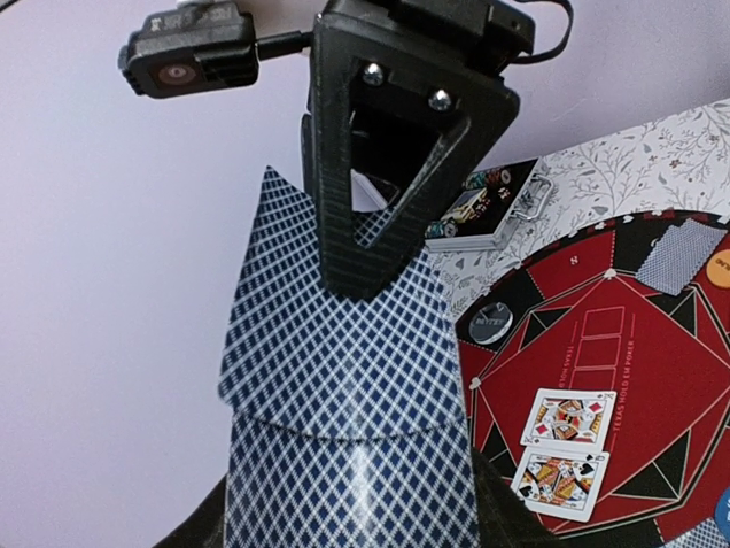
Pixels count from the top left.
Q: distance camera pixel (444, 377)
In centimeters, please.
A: That's 8.9cm.
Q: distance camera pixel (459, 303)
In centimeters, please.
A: That's 57.1cm.
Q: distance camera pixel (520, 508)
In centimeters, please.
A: That's 6.2cm.
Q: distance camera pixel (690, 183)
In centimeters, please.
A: That's 36.7cm.
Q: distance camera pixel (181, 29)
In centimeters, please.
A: That's 10.8cm.
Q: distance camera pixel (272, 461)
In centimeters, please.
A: That's 6.9cm.
